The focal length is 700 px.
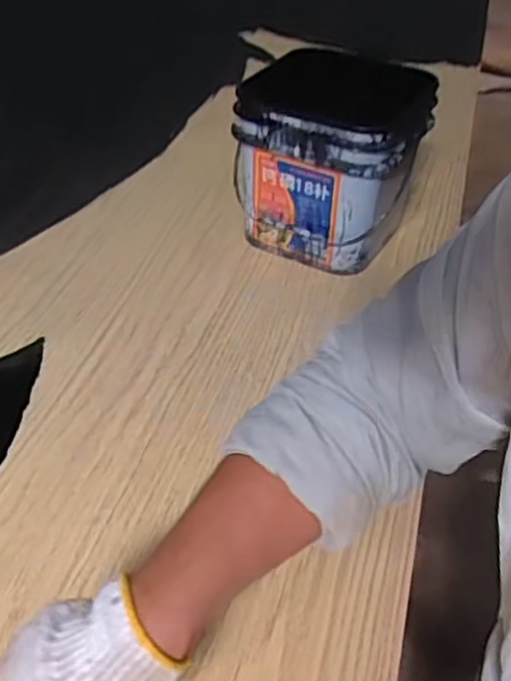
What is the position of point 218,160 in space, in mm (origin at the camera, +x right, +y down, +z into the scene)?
(-55, -270, 1045)

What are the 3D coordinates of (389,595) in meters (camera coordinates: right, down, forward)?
(0.105, 0.201, 0.555)

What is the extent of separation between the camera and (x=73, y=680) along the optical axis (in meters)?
0.360

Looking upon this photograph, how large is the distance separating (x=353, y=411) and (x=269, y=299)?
416 mm

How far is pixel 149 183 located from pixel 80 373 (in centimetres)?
38.4

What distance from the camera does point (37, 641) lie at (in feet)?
1.263

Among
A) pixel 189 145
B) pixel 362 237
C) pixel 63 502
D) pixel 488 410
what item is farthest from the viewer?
pixel 189 145

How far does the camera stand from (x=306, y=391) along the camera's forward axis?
446mm

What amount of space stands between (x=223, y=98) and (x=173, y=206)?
1.145 feet

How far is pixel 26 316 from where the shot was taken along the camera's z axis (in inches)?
31.05

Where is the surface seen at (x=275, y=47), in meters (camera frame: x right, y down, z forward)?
(0.042, -0.625, 1.490)

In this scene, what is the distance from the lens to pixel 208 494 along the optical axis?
16.81 inches

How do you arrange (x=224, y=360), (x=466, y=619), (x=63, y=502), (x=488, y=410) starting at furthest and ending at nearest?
(x=466, y=619), (x=224, y=360), (x=63, y=502), (x=488, y=410)

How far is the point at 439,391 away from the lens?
0.405m

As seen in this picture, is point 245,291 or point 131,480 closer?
point 131,480

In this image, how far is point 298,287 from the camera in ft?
2.803

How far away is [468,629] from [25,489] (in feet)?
4.106

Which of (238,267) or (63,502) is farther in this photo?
(238,267)

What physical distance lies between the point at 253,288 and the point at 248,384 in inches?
6.27

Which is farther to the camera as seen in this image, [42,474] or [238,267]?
[238,267]

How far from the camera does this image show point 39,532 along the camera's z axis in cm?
59.3

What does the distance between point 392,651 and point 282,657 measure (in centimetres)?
8.2

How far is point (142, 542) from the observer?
591 mm
